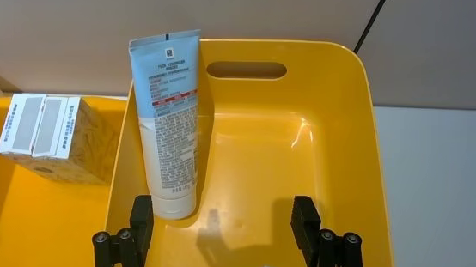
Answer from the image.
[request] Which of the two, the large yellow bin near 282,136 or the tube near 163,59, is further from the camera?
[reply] The large yellow bin.
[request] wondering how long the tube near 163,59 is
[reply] About 17.2 centimeters.
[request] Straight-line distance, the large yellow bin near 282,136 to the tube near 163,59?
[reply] About 18.0 centimeters.
